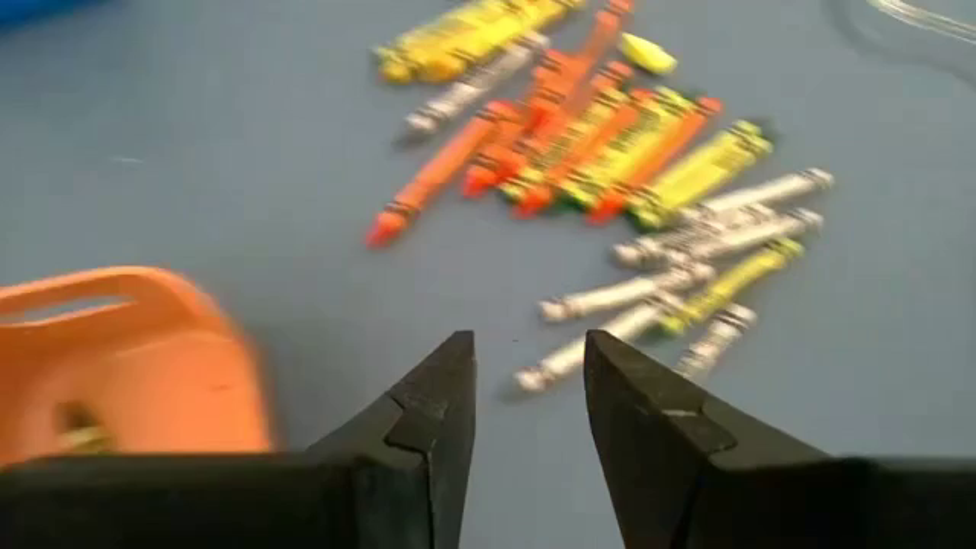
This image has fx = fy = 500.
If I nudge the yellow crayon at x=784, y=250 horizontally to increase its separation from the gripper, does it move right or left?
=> right
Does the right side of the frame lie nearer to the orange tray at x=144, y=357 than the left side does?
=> no
